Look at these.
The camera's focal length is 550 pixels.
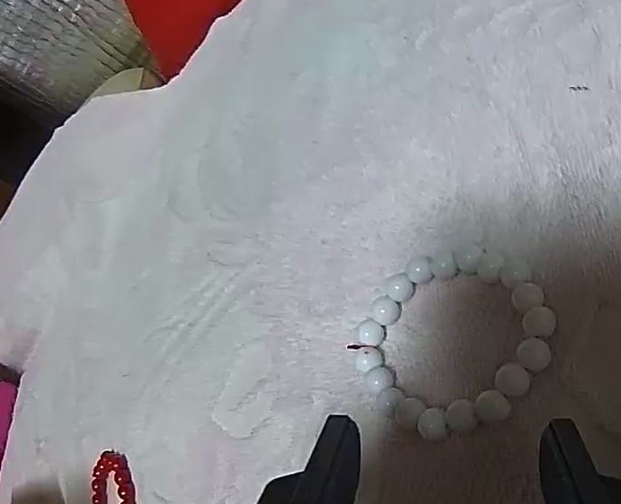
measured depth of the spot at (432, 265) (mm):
179
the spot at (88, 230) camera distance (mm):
543
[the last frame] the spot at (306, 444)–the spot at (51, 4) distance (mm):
1029
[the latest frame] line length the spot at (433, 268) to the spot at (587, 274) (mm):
54
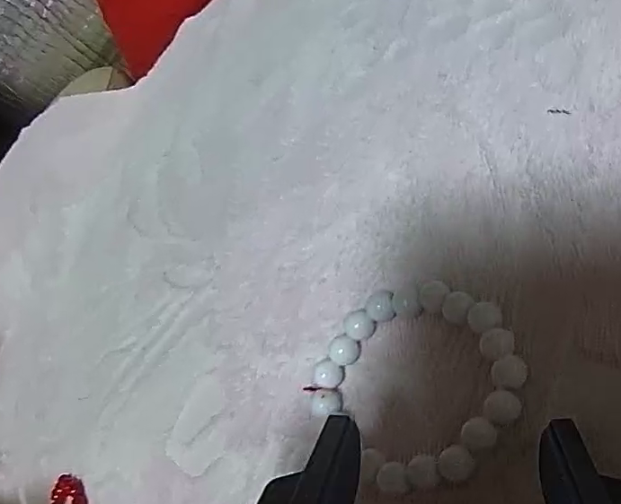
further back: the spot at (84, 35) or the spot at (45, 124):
spot at (84, 35)
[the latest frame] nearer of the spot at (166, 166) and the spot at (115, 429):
spot at (115, 429)
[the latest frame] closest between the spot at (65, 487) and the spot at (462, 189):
spot at (462, 189)
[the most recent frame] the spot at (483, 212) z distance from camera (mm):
158
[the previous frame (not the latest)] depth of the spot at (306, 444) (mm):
188
